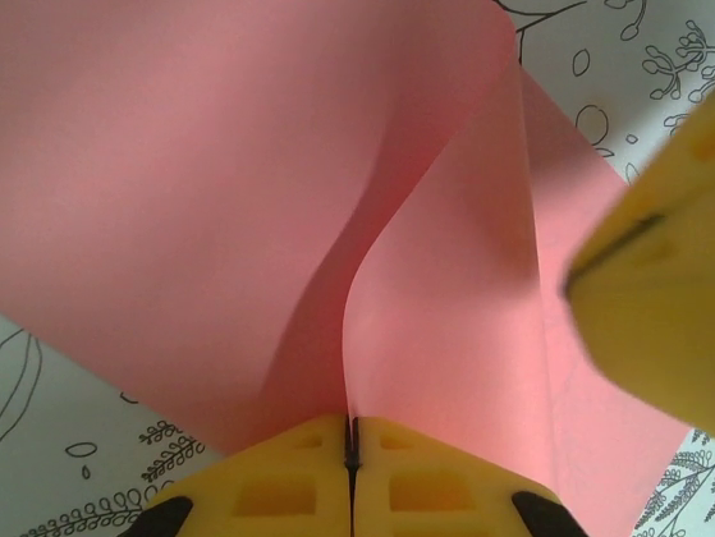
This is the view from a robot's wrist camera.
Q1. Is the spot at pixel <490, 49> nearer than 8.4 inches to the camera or not?
A. No
B. Yes
A1. B

Q2. What's the camera's distance to the spot at pixel <518, 21>?
A. 15.1 inches
B. 6.3 inches
C. 4.1 inches
D. 9.8 inches
A2. C

Q3. Which of the spot at pixel <587, 178> and the spot at pixel <620, 212> is at the front, depth-wise?
A. the spot at pixel <587, 178>
B. the spot at pixel <620, 212>
A3. B

Q4. Say how far the spot at pixel <490, 49> is from the spot at pixel <587, 178>.
A. 0.7 inches
B. 0.5 inches
C. 1.4 inches
D. 1.0 inches
A4. C

Q5. Can you tell how far the spot at pixel <347, 247> is from the camera?
A. 3.7 inches
B. 2.6 inches
A5. A

Q6. Range to the spot at pixel <613, 96>?
A. 4.5 inches
B. 2.2 inches
C. 9.2 inches
A6. A

Q7. Does the spot at pixel <510, 425> lie beyond 5.7 inches of the camera?
A. No
B. Yes
A7. A

